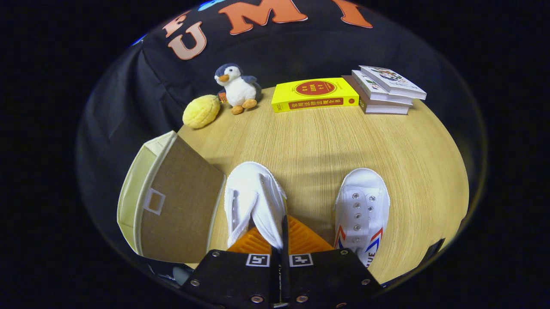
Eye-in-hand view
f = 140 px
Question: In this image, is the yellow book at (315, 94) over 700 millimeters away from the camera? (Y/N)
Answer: N

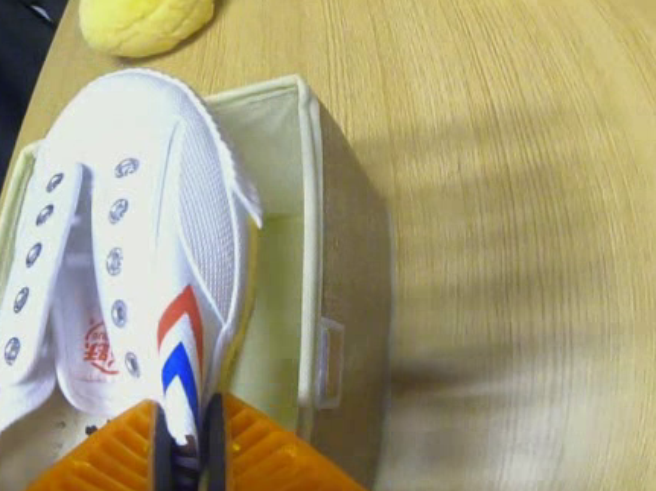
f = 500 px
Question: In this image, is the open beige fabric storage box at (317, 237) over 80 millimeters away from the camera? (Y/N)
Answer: Y

